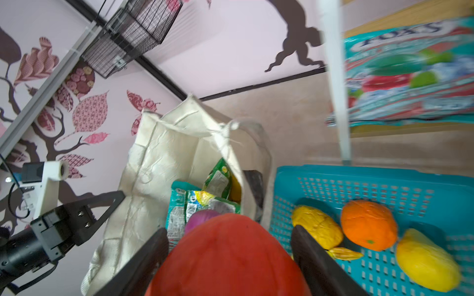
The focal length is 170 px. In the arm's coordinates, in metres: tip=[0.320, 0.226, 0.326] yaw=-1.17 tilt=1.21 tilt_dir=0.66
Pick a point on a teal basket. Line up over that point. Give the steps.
Teal basket: at (427, 199)
Where the gripper would land: (228, 235)
Error right in the picture ≈ 0.151 m
Error up in the picture ≈ 0.057 m
Picture right, in the arm's axes = (cos(yaw), sin(yaw)) = (cos(-1.17), sin(-1.17)) = (0.390, -0.921)
Picture up, in the arm's axes = (-sin(yaw), cos(yaw)) = (0.921, 0.390)
Move = error right * picture right + error up * picture up = 0.151 * (0.390, -0.921) + 0.057 * (0.921, 0.390) = (0.111, -0.117) m
New position = tip + move = (0.320, 0.226) + (0.111, -0.117) = (0.431, 0.109) m
Distance to move = sqrt(0.111^2 + (-0.117)^2) = 0.161 m
Lined up already (within 0.02 m)? 0.161 >= 0.02, so no
